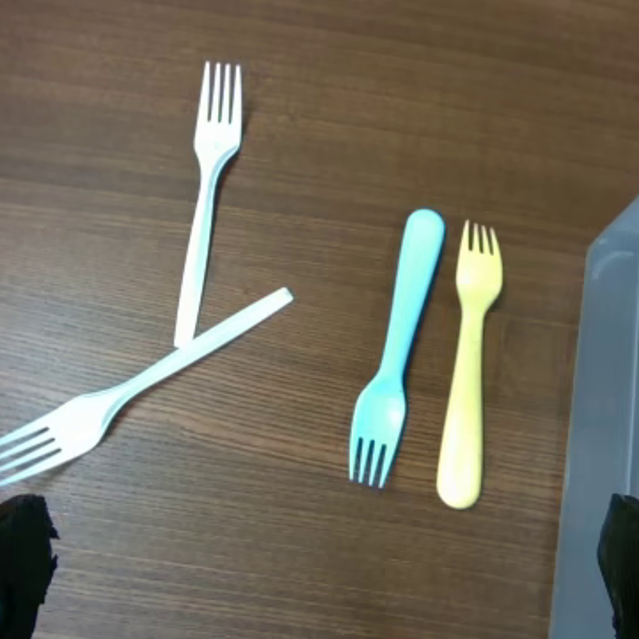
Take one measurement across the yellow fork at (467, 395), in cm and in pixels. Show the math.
Physical size: about 15.7 cm
Edge pixels: (457, 508), (484, 227)
Apparent size = sqrt((484 - 457)^2 + (508 - 227)^2) = 282 px
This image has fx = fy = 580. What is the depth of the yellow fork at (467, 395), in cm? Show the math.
Distance = focal length * physical size / apparent size = 580 * 15.7 / 282 = 32.3 cm
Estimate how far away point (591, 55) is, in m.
0.39
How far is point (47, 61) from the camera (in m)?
0.35
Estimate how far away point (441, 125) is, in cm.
36.0
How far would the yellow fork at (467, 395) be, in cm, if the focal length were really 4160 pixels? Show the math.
Distance = focal length * physical size / apparent size = 4160 * 15.7 / 282 = 231.6 cm
